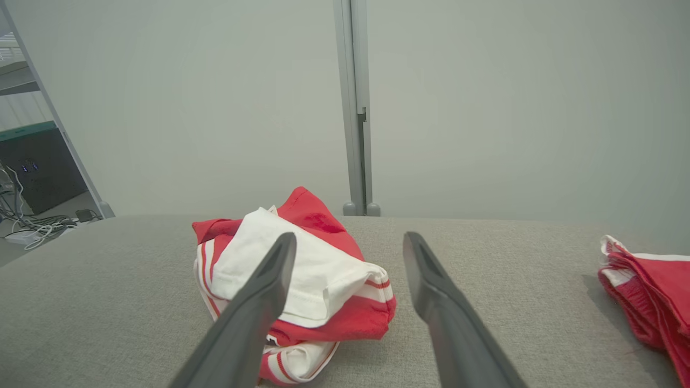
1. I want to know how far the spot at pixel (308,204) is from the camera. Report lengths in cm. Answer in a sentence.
That's 32.8 cm.
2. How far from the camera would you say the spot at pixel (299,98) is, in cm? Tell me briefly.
67.9 cm from the camera.
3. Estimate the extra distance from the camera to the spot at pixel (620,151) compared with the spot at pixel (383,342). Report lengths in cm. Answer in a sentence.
It's 34.8 cm farther away.
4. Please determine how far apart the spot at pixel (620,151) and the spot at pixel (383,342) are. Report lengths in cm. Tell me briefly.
73.1 cm
